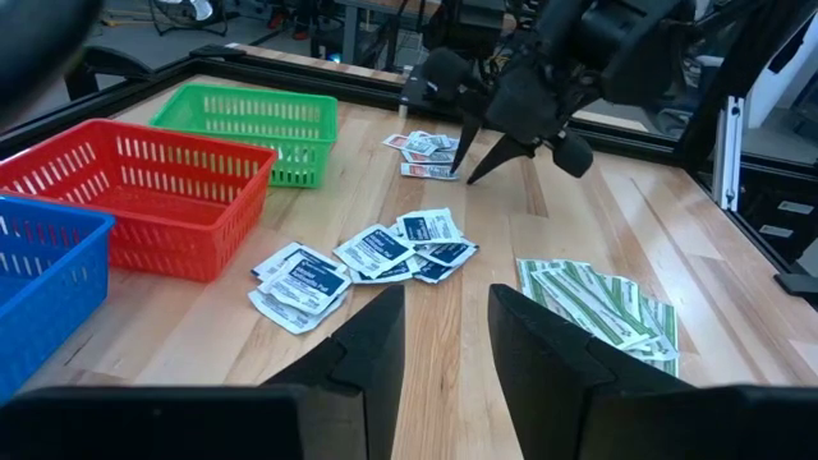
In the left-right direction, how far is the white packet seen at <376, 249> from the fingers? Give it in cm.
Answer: left 3.9
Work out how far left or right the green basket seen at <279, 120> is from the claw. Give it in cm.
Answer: left 15.6
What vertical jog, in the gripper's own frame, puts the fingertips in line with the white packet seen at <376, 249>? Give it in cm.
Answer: down 7.0
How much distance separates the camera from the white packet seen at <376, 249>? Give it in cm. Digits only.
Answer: 33.2
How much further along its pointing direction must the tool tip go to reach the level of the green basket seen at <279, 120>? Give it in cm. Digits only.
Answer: 36.8
